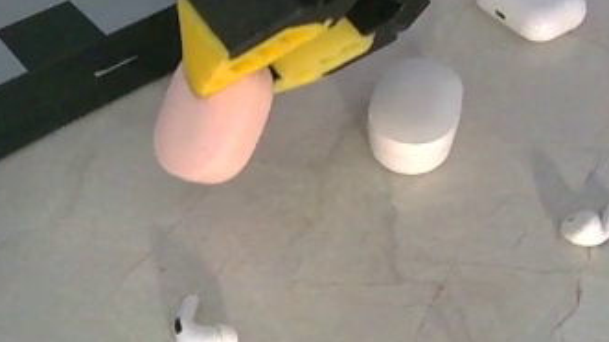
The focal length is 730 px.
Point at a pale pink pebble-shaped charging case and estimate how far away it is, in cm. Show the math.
Position in the image: (206, 136)
Edges: (157, 126), (264, 126)
Size in pixels = 264 - 157 = 107 px
Physical size ~ 4.5 cm
Distance = focal length * physical size / size in pixels = 730 * 4.5 / 107 = 30.7 cm
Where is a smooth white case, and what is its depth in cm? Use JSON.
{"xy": [541, 8], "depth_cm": 39.2}
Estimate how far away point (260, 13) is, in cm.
25.4
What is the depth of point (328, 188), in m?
0.325
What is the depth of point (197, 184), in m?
0.328
